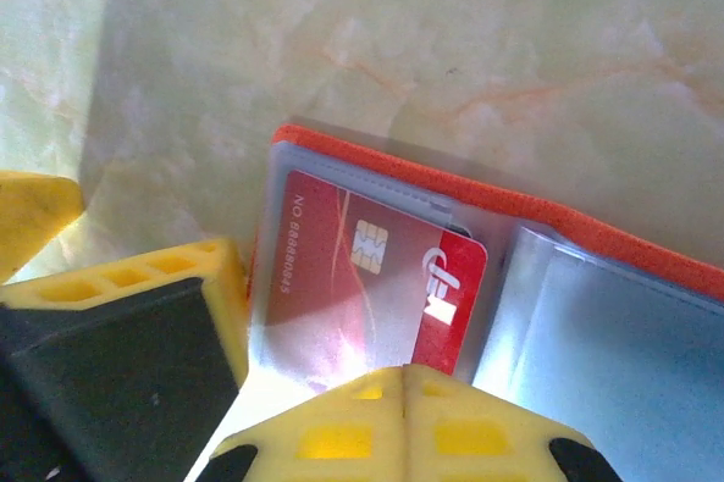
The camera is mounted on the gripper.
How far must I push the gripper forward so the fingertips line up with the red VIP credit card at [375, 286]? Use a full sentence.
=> Along the tool axis, the red VIP credit card at [375, 286] sits beyond the tool tip by 27 mm.
